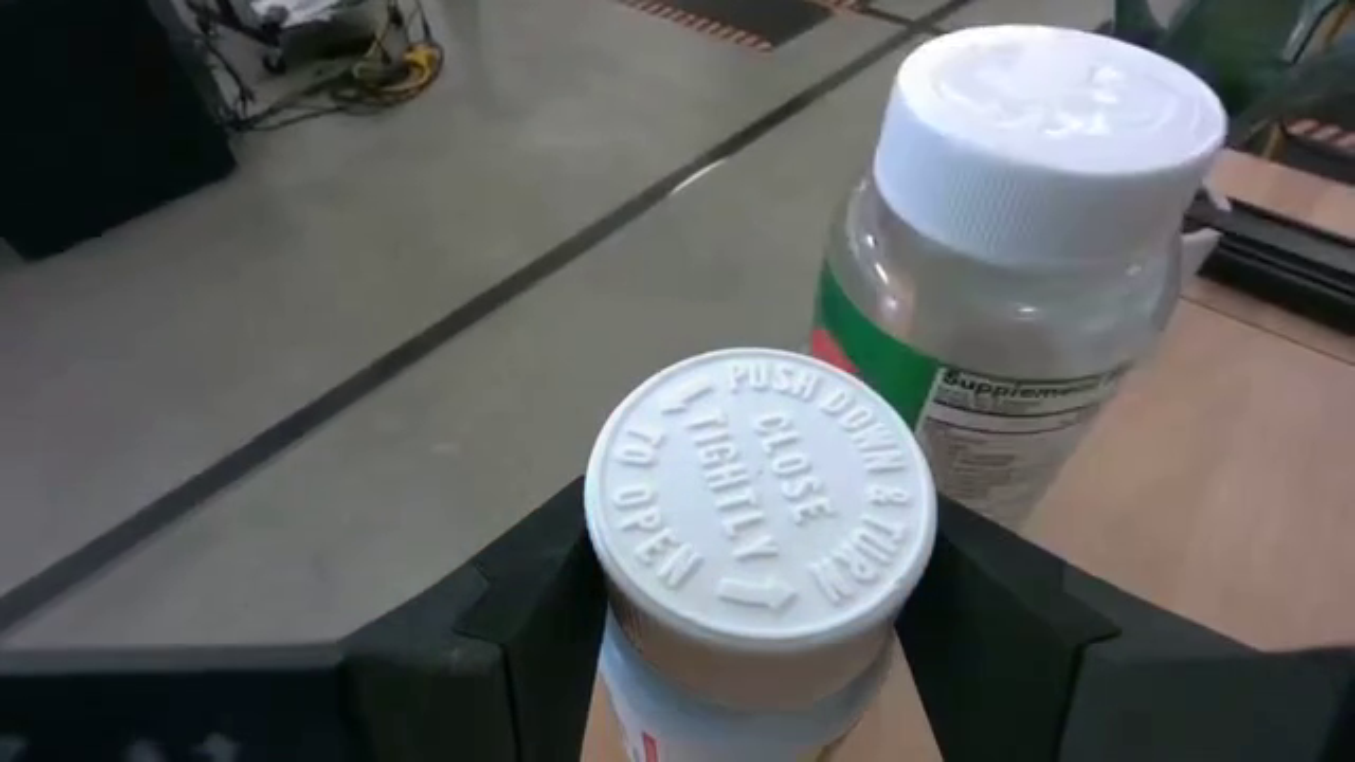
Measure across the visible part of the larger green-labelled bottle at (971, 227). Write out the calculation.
Actual size ≈ 5.5 cm
Opposite edges: (868, 169), (1159, 334)
Size in pixels = √((1159 - 868)² + (334 - 169)²) = 335 px
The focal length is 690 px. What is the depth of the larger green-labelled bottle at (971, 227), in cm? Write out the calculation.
Depth = focal length × actual size / size in pixels = 690 × 5.5 / 335 = 11.3 cm
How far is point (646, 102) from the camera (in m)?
2.301
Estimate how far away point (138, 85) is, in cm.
178.9
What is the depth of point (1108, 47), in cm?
10.8
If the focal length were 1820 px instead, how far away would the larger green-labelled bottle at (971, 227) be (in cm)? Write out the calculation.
Depth = focal length × actual size / size in pixels = 1820 × 5.5 / 335 = 29.9 cm
